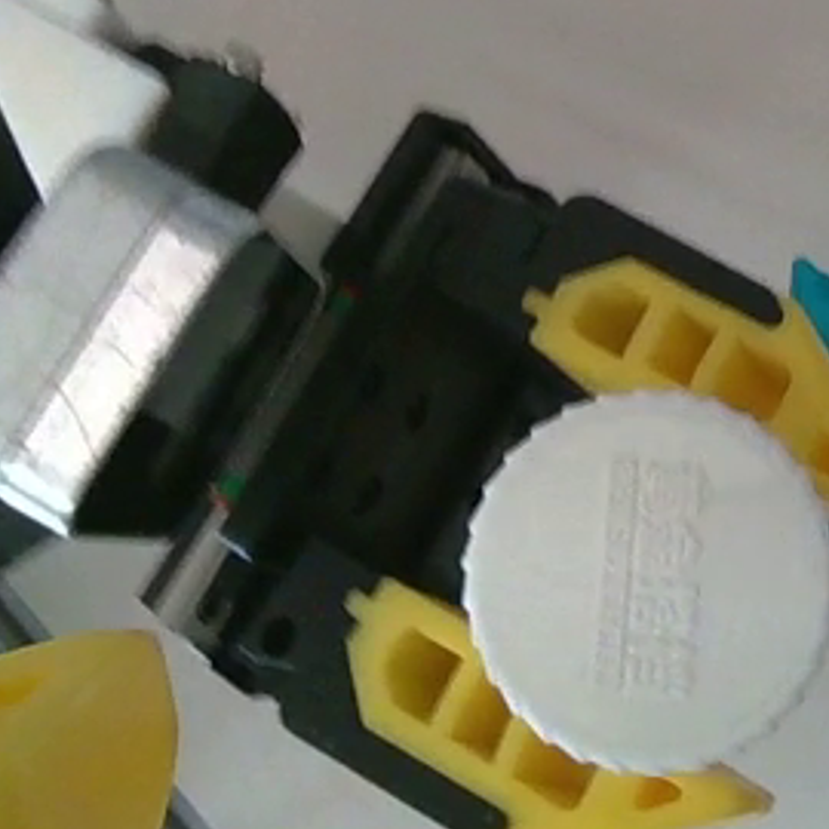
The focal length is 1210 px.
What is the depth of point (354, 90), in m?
0.518
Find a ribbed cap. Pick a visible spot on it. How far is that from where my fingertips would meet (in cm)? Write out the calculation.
Where the fingertips would meet: at (606, 692), depth: about 9.4 cm
Ribbed cap: at (643, 584), depth: about 12.9 cm
Forward = object depth - fingertip depth = 12.9 - 9.4 = 3.5 cm
Right of the fingertips: about 0.4 cm
Down from the fingertips: about 0.1 cm
Total distance = sqrt(forward^2 + right^2 + down^2) = sqrt(3.5^2 + 0.4^2 + 0.1^2) = 3.5 cm
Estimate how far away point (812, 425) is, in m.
0.180
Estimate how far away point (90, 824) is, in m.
0.081
